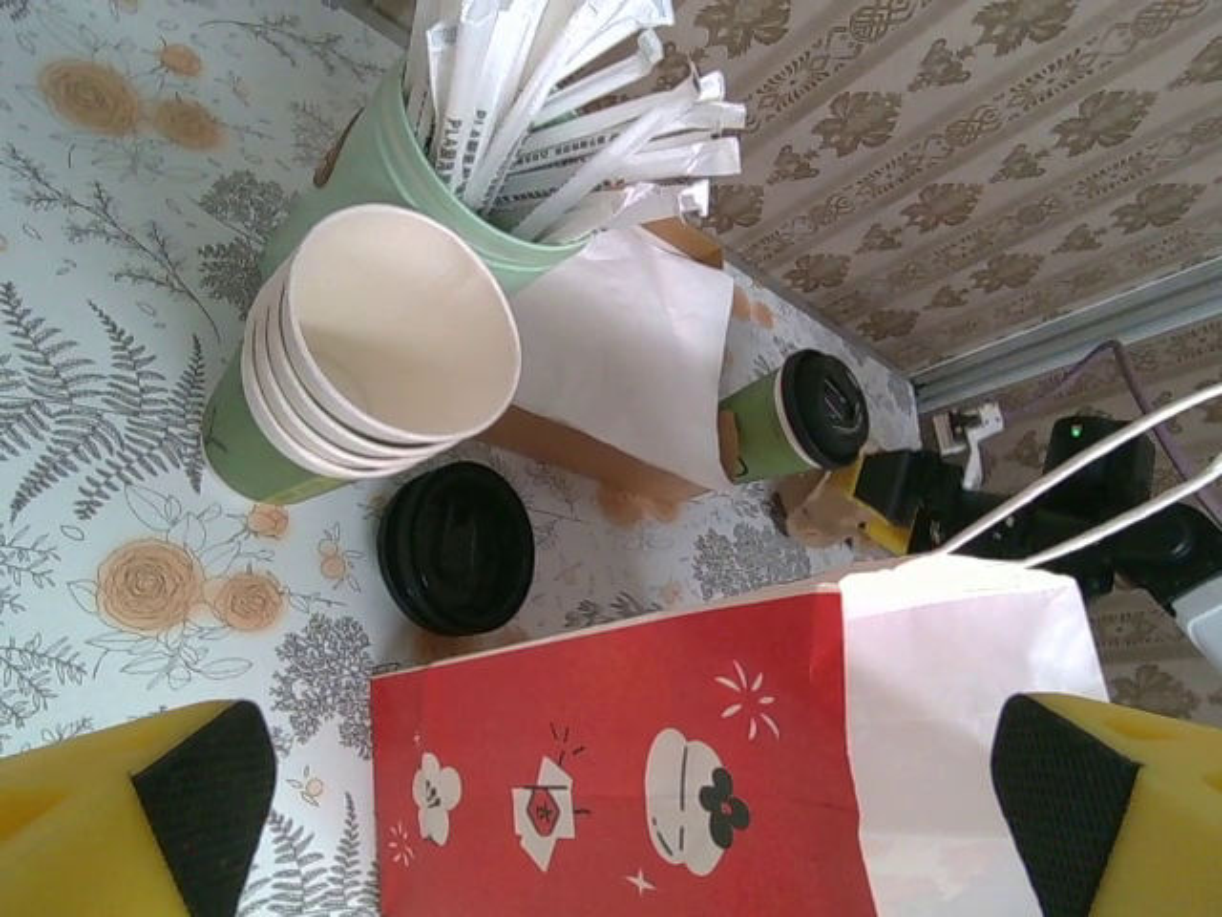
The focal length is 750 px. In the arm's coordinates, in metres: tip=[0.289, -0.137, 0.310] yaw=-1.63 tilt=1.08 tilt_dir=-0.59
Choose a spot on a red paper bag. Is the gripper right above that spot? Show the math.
Red paper bag: pixel (652, 765)
Spot straight below the gripper: (122, 773)
Error right in the image ≈ 0.109 m
Error up in the image ≈ 0.000 m
Image right, in the arm's axes = (cos(yaw), sin(yaw)) = (cos(-1.63), sin(-1.63)) = (-0.059, -0.998)
Image up, in the arm's axes = (-sin(yaw), cos(yaw)) = (0.998, -0.059)
Move = error right · image right + error up · image up = 0.109 · (-0.059, -0.998) + 0.000 · (0.998, -0.059) = (-0.006, -0.109) m
Target = tip + move = (0.289, -0.137) + (-0.006, -0.109) = (0.283, -0.246) m
Distance to move = √((-0.006)² + (-0.109)²) = 0.109 m
Lined up (within 0.02 m)? 0.109 ≥ 0.02, so no
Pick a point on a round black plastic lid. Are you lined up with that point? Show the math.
Round black plastic lid: pixel (455, 539)
Spot straight below the gripper: (122, 773)
Error right in the image ≈ 0.126 m
Error up in the image ≈ 0.118 m
Image right, in the arm's axes = (cos(yaw), sin(yaw)) = (cos(-1.63), sin(-1.63)) = (-0.059, -0.998)
Image up, in the arm's axes = (-sin(yaw), cos(yaw)) = (0.998, -0.059)
Move = error right · image right + error up · image up = 0.126 · (-0.059, -0.998) + 0.118 · (0.998, -0.059) = (0.110, -0.133) m
Target = tip + move = (0.289, -0.137) + (0.110, -0.133) = (0.399, -0.270) m
Distance to move = √(0.110² + (-0.133)²) = 0.173 m
Lined up (within 0.02 m)? 0.173 ≥ 0.02, so no
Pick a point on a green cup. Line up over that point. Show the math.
Green cup: pixel (804, 415)
Spot straight below the gripper: (122, 773)
Error right in the image ≈ 0.328 m
Error up in the image ≈ 0.223 m
Image right, in the arm's axes = (cos(yaw), sin(yaw)) = (cos(-1.63), sin(-1.63)) = (-0.059, -0.998)
Image up, in the arm's axes = (-sin(yaw), cos(yaw)) = (0.998, -0.059)
Move = error right · image right + error up · image up = 0.328 · (-0.059, -0.998) + 0.223 · (0.998, -0.059) = (0.203, -0.341) m
Target = tip + move = (0.289, -0.137) + (0.203, -0.341) = (0.492, -0.478) m
Distance to move = √(0.203² + (-0.341)²) = 0.397 m
Lined up before moving (within 0.02 m)? 0.397 ≥ 0.02, so no
